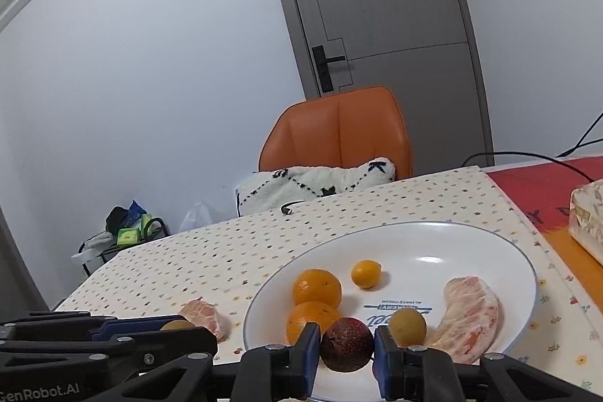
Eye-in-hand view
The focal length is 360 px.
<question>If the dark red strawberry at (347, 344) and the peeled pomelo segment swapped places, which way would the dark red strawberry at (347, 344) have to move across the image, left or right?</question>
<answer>Right</answer>
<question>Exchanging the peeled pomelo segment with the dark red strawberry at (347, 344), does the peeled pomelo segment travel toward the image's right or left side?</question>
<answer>Left</answer>
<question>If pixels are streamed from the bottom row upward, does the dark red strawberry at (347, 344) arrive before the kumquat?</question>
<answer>Yes</answer>
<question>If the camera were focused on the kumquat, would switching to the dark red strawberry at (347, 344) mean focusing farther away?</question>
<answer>No</answer>
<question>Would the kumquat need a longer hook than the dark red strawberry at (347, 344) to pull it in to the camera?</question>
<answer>Yes</answer>
